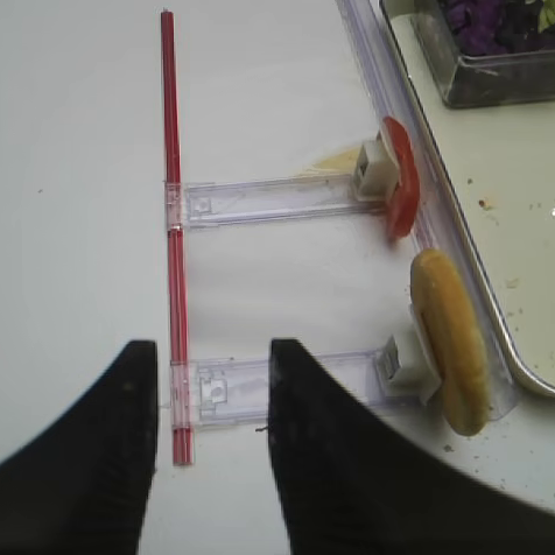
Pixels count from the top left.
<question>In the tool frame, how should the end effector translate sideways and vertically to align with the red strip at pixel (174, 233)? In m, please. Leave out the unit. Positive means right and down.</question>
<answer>(-0.023, 0.065)</answer>
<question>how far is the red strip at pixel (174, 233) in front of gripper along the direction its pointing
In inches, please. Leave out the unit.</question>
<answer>10.6</answer>
